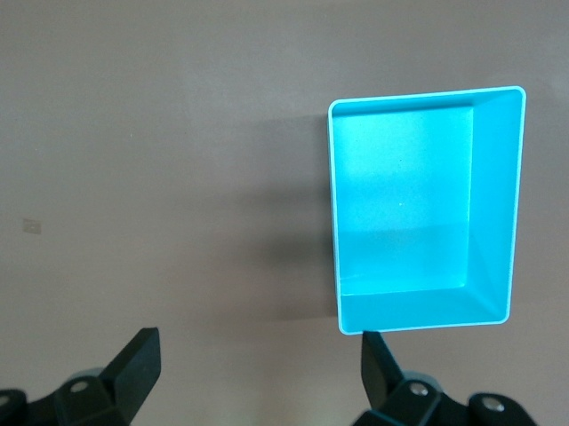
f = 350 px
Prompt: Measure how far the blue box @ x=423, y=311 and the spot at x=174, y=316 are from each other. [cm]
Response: 40.6 cm

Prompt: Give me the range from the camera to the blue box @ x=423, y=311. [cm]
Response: 51.5 cm

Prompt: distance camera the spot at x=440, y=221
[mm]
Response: 551 mm

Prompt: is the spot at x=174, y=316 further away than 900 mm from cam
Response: No

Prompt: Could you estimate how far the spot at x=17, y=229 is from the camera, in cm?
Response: 55.7 cm

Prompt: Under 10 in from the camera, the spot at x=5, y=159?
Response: No

